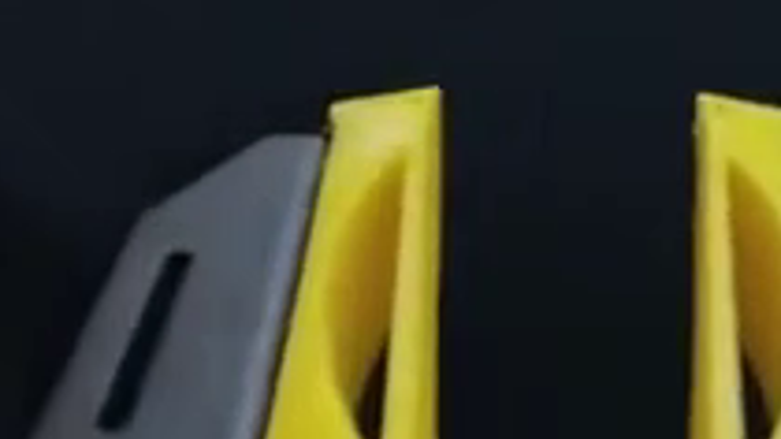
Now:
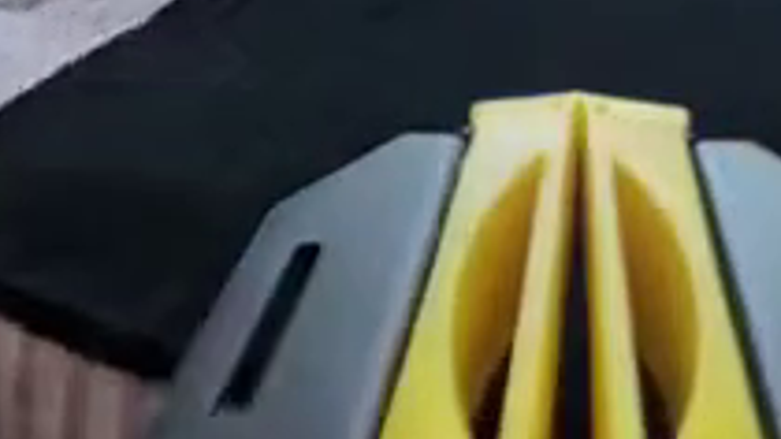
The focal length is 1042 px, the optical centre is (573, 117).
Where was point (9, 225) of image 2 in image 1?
out of view
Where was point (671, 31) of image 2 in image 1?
out of view
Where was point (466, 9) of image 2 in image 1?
out of view
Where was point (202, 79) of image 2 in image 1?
out of view
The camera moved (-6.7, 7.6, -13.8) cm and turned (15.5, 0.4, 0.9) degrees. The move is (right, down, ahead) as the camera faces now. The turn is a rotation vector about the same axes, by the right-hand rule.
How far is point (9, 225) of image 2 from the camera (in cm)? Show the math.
Same point in image 1: out of view, so can't triangulate
Depth ≈ 51.6 cm
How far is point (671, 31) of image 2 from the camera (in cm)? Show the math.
Same point in image 1: out of view, so can't triangulate
Depth ≈ 56.4 cm
